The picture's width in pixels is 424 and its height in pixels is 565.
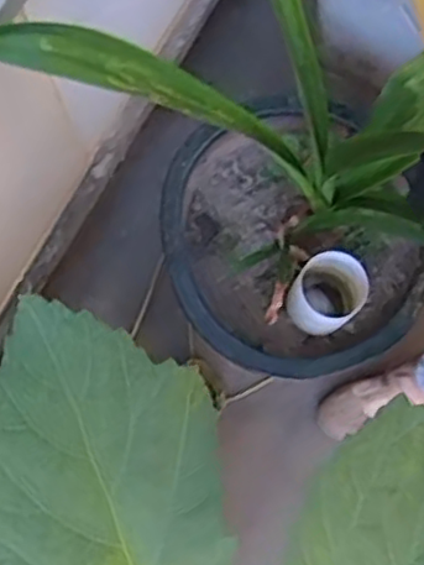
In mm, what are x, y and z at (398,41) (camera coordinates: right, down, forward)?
(317, -407, 1352)

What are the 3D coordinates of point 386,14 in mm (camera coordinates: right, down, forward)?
(281, -431, 1290)

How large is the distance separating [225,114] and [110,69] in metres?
0.160

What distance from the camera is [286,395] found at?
4.370ft

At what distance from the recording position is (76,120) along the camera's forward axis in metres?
1.187

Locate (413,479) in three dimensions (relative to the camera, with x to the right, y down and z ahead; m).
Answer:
(0.055, 0.054, 0.211)

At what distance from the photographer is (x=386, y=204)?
99.3cm

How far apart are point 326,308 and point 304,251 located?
92 millimetres

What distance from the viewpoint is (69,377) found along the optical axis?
0.195m

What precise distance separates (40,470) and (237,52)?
1587mm

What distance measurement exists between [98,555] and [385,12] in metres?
1.238

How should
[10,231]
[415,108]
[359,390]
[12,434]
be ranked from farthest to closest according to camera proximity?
[359,390]
[10,231]
[415,108]
[12,434]

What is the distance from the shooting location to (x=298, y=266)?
46.50 inches

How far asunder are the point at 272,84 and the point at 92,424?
157.1 cm

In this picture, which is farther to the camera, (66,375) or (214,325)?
(214,325)

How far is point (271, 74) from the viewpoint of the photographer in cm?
169.2

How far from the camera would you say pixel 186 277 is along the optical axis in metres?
1.241

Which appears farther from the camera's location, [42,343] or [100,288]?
[100,288]

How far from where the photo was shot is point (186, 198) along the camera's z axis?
1284mm

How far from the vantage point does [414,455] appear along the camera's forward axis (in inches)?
8.35

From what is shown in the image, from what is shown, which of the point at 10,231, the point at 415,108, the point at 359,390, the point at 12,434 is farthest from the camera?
the point at 359,390

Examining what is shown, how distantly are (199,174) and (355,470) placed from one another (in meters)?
1.113
